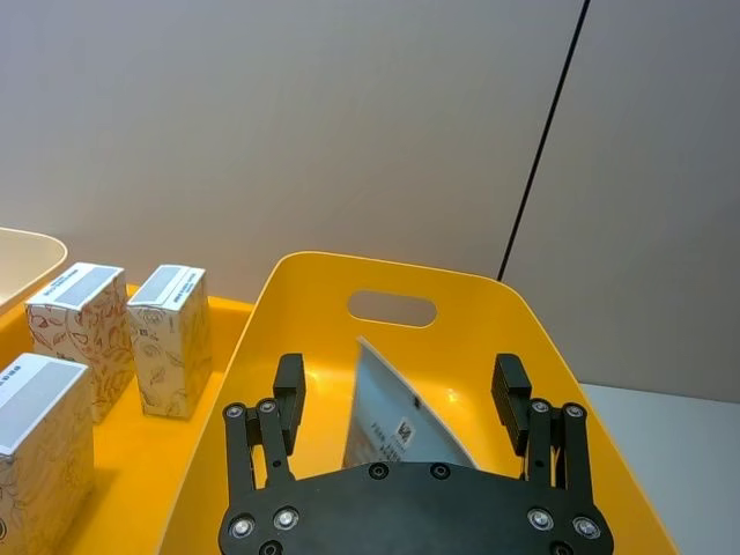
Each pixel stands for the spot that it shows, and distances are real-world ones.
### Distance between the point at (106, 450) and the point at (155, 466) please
That's roughly 3.7 centimeters.

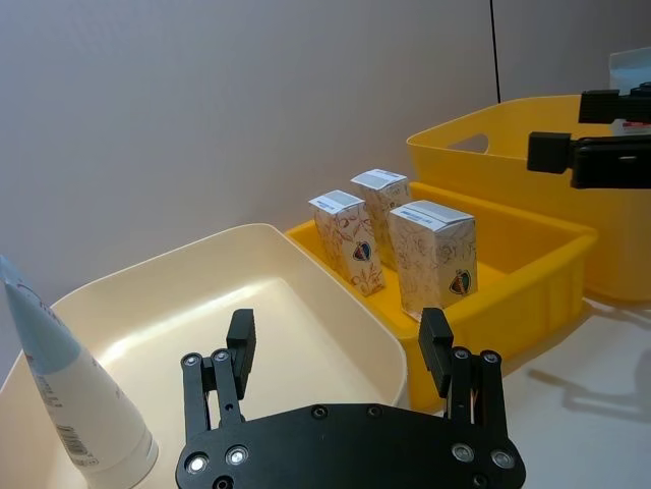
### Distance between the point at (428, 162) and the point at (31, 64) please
That's roughly 39.8 centimeters.

